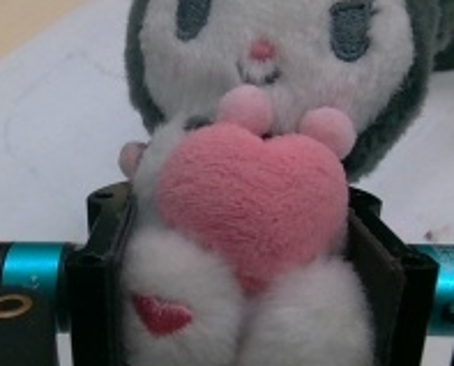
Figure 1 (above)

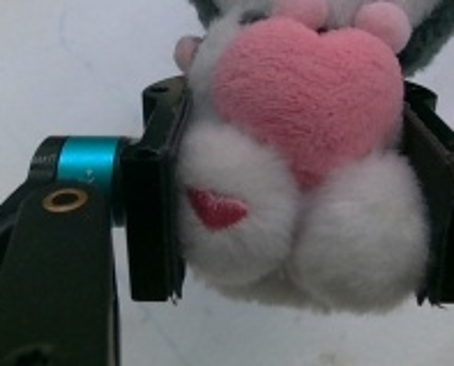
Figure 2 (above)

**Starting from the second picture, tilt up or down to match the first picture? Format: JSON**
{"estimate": "up"}

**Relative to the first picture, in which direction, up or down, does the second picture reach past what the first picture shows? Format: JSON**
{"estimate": "down"}

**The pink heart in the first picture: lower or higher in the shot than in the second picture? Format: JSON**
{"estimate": "lower"}

